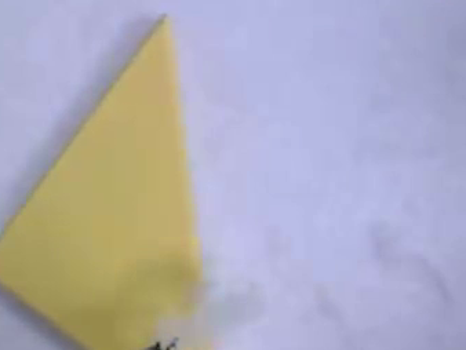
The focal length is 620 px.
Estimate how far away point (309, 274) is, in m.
0.15
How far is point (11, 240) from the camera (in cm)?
13.9
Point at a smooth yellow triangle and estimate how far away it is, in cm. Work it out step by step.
Position in the image: (97, 252)
Endpoints: (70, 143), (195, 236)
Span in pixels = sqrt((195 - 70)^2 + (236 - 143)^2) = 156 px
Actual span ≈ 3.4 cm
Depth = focal length * actual span / span in pixels = 620 * 3.4 / 156 = 13.5 cm
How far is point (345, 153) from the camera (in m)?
0.14
